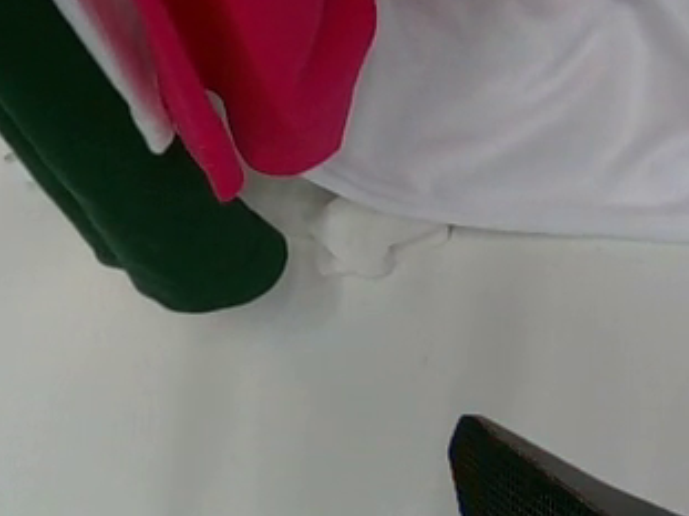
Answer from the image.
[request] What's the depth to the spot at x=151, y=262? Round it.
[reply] ~14 in
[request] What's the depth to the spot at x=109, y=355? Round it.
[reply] ~19 in
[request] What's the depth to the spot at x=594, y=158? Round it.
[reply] ~17 in
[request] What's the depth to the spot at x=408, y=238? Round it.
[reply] ~18 in
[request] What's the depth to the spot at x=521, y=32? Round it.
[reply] ~17 in
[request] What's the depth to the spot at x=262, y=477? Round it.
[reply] ~17 in
